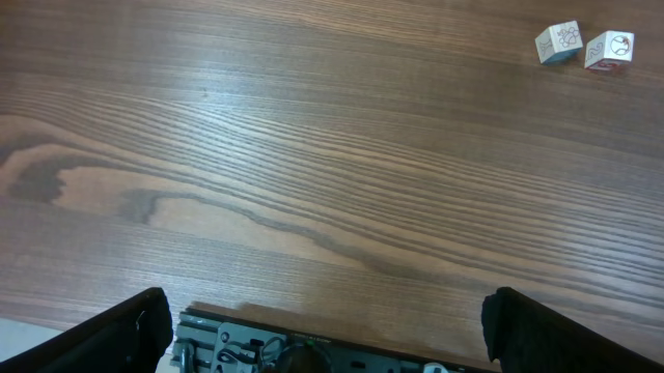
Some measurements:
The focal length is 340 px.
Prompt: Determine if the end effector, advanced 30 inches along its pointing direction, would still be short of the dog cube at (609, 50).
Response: No

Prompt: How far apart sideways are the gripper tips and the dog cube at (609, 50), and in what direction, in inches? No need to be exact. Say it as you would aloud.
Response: Right by twelve inches

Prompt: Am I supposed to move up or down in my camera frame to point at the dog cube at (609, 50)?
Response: Up

